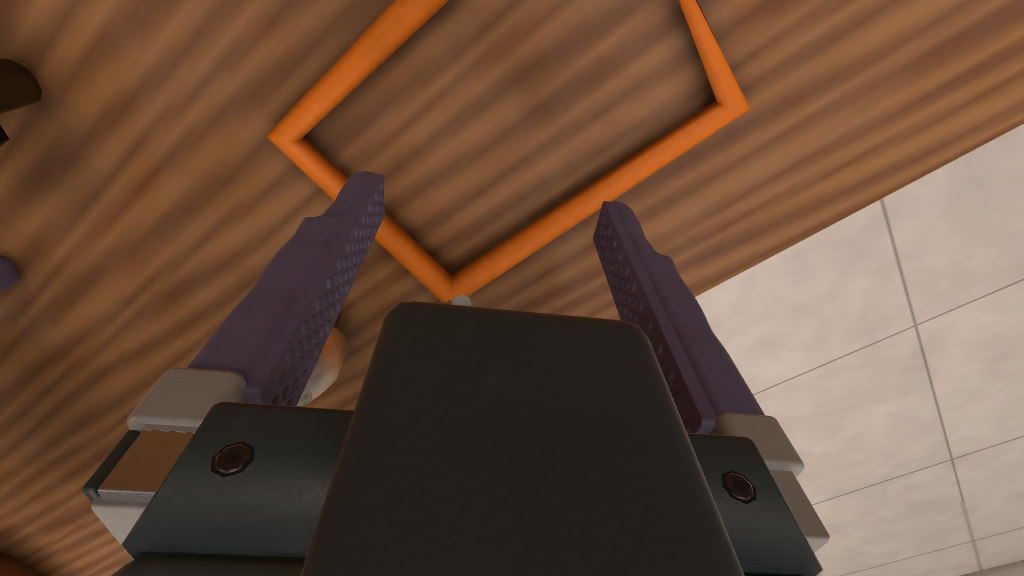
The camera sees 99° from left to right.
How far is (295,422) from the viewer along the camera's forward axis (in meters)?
0.060

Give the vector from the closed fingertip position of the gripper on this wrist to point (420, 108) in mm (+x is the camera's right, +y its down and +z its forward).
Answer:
(-38, -57, 48)

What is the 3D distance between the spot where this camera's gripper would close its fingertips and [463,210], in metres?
0.085

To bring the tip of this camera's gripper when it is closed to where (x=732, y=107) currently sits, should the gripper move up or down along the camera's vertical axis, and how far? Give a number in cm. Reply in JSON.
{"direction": "up", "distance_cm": 5.3}

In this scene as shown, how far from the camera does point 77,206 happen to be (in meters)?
0.239

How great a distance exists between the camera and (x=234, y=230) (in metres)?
0.250

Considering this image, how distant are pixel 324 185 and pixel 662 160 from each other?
169mm

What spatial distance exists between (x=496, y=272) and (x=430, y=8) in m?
0.131

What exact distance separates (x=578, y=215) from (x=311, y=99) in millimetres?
138

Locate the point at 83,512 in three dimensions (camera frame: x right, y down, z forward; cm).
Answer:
(-41.3, 21.7, 42.3)

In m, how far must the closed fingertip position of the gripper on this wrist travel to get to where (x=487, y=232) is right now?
0.090

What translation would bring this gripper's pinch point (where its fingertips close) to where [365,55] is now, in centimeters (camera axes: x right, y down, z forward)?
(-5.6, -6.9, 2.1)

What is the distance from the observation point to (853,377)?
1608 mm

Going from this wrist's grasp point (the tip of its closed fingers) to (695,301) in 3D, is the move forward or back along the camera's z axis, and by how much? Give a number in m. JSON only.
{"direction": "back", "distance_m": 0.049}

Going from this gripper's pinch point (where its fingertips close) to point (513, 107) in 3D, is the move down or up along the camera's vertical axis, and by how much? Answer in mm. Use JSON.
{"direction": "up", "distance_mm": 58}

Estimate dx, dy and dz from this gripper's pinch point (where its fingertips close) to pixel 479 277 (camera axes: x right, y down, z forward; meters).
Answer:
(-0.012, 0.024, 0.089)

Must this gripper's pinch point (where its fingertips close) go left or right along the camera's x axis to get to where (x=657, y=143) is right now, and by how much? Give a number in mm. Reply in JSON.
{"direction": "right", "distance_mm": 79}

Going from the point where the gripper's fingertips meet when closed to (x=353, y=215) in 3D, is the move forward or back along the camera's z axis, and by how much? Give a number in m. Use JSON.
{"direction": "back", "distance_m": 0.036}

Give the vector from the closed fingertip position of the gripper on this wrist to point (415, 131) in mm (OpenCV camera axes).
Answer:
(-42, -48, 55)

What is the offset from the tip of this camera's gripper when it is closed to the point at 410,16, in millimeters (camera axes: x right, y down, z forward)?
(-35, -81, 14)
